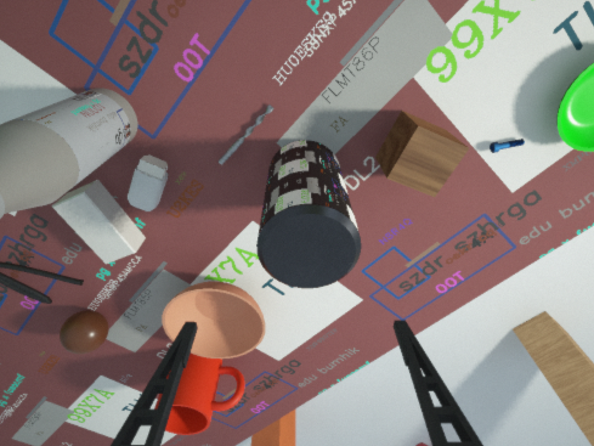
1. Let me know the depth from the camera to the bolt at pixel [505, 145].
29.0 cm
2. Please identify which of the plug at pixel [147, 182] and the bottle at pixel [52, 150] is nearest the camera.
The bottle
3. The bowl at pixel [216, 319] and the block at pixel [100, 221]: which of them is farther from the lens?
The bowl
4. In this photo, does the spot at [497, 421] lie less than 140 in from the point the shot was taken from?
Yes
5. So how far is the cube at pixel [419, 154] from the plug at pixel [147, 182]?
22.9 cm
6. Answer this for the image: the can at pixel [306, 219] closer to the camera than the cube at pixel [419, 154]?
Yes
